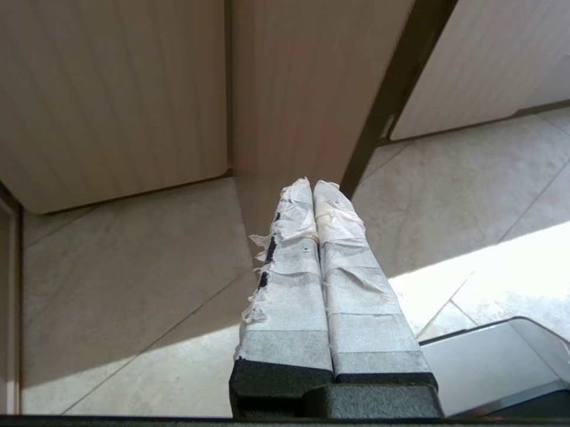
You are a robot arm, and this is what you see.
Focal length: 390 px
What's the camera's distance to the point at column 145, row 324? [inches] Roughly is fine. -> 29 in
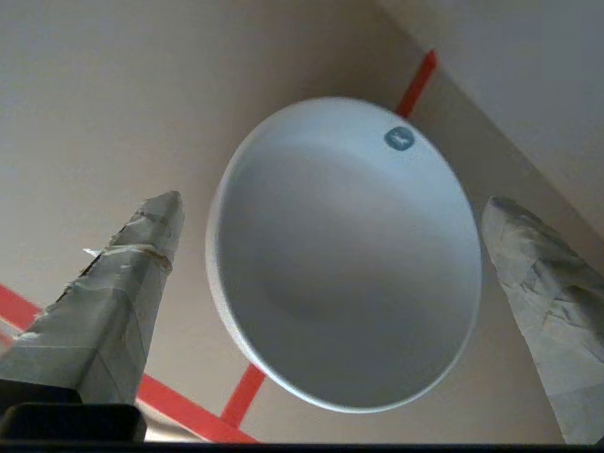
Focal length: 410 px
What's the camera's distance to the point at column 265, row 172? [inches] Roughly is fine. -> 7 in
